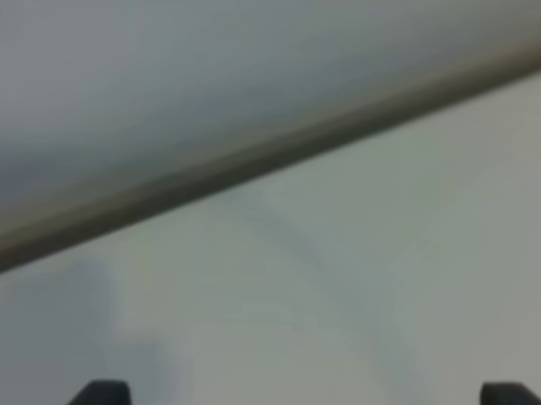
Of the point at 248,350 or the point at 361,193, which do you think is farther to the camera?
the point at 361,193

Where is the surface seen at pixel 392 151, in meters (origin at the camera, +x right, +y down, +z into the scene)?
(0.059, -0.025, 0.393)

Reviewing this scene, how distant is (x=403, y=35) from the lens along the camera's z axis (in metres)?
0.427

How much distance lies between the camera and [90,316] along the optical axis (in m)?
0.323

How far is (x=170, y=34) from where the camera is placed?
0.338 metres

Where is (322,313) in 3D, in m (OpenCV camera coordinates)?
(0.022, 0.047, 0.343)

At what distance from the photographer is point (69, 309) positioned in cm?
32.3

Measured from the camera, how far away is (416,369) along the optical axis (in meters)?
0.339

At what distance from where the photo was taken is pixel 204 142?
0.420m

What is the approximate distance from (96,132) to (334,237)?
0.118 meters

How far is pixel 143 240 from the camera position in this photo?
344mm

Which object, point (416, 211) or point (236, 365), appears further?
point (416, 211)

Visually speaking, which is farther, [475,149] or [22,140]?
[475,149]

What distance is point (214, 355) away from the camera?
32.4 centimetres

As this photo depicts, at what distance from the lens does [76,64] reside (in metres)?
0.330

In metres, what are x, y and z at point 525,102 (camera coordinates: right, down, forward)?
(0.133, -0.052, 0.428)

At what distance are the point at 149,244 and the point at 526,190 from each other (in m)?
0.185

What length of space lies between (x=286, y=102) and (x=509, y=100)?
0.116 meters

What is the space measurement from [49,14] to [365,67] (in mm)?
185

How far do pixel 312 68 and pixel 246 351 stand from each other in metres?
0.154

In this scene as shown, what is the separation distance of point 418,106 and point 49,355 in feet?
0.843
